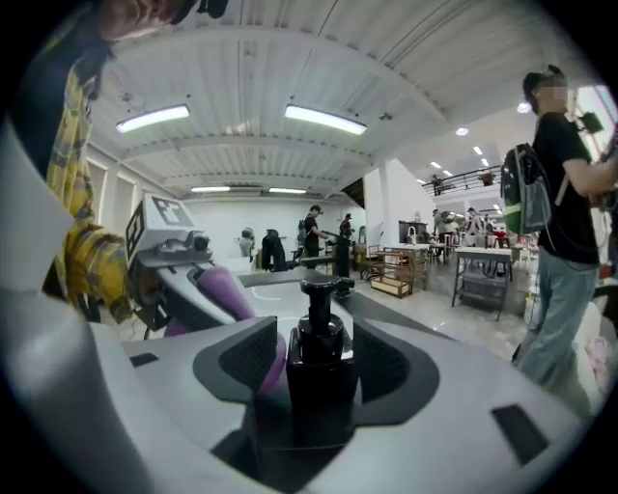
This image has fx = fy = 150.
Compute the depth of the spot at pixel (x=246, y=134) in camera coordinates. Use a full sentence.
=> The range from the camera to the spot at pixel (x=246, y=134) is 2.170m.
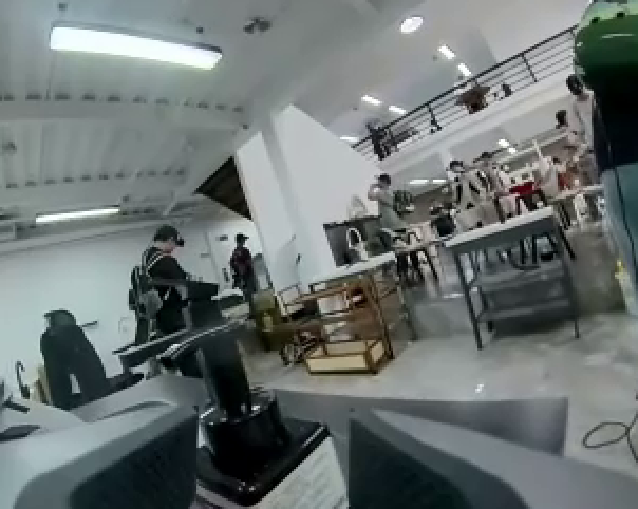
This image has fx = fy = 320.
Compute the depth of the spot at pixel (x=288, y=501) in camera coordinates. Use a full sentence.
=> The range from the camera to the spot at pixel (x=288, y=501) is 0.130m.
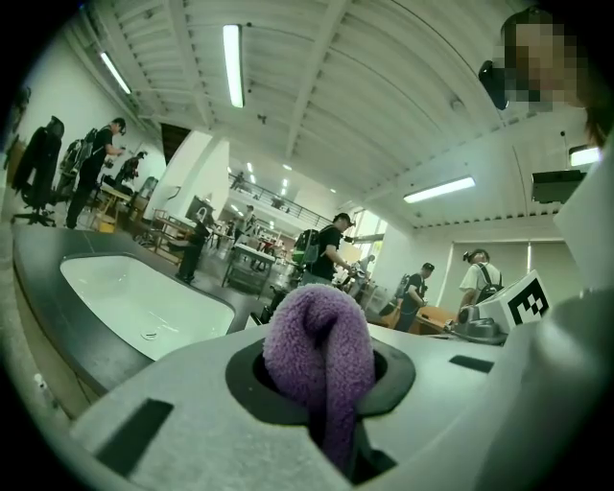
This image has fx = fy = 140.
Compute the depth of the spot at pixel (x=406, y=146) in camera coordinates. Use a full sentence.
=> The range from the camera to the spot at pixel (x=406, y=146) is 1.611m.
